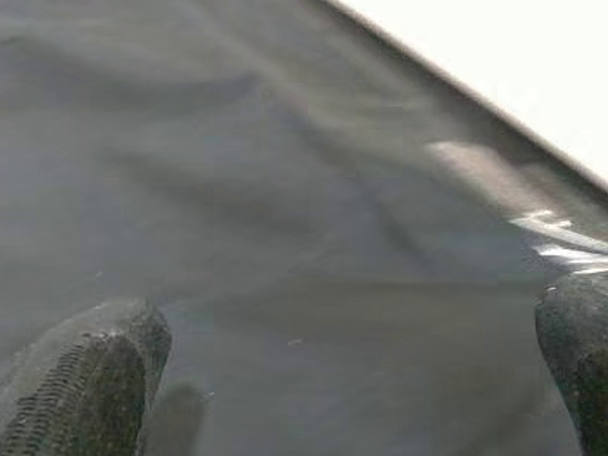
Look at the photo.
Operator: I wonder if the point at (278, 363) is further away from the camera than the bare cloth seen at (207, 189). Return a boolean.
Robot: False
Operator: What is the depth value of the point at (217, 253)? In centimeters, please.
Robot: 18.9 cm
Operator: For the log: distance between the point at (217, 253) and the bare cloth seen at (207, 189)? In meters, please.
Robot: 0.028 m
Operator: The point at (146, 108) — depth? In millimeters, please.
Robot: 245 mm
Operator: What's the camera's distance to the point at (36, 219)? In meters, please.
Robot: 0.203 m
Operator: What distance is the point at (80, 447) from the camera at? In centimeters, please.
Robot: 6.7 cm
